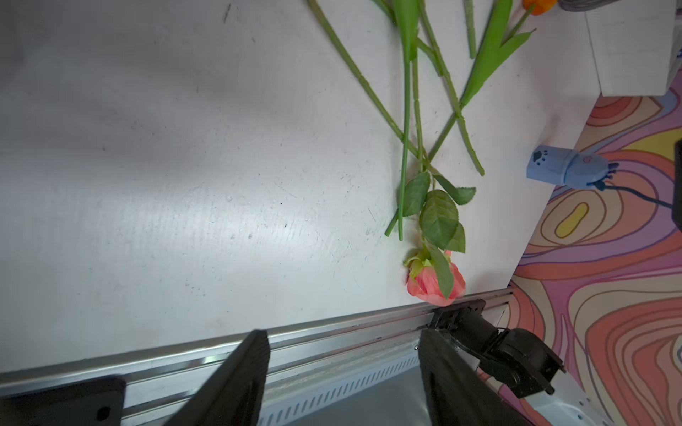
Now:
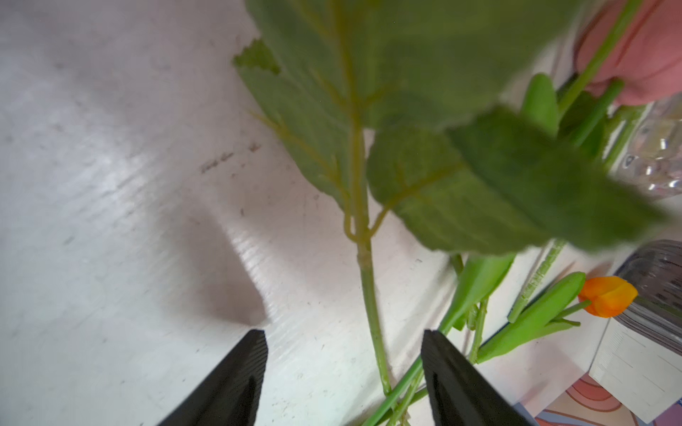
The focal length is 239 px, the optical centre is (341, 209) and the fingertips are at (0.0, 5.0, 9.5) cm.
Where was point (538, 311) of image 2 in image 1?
[490, 34]
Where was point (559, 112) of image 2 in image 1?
out of view
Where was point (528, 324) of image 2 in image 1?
[487, 50]
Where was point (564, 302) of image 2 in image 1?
[507, 15]
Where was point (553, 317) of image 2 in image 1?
[507, 34]
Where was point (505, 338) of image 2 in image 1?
[477, 74]
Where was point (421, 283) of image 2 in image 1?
[382, 50]
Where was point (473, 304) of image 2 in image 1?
[417, 38]
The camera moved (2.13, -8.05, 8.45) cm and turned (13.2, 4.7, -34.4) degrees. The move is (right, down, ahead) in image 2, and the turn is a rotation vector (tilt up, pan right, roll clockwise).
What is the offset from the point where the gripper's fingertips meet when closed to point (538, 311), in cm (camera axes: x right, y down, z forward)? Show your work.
Match in image 1: (490, 34)
Lens distortion: small, but non-square pixels can throw off triangulation
Depth by eye ≈ 20.0 cm
Right of the camera ≈ 16.5 cm
Down from the camera ≈ 8.0 cm
From the fingertips = (right, down, depth) - fingertips = (16.5, 8.0, 20.0) - (0.0, 5.0, 9.5) = (16.5, 3.0, 10.5) cm
Between the fingers? no
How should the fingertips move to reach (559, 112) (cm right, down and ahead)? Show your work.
Match in image 1: out of view, so can't triangulate
Depth by eye ≈ 10.0 cm
Right of the camera ≈ 9.1 cm
Down from the camera ≈ -3.8 cm
From the fingertips = (right, down, depth) - fingertips = (9.1, -3.8, 10.0) - (0.0, 5.0, 9.5) = (9.1, -8.8, 0.5) cm
Between the fingers? no
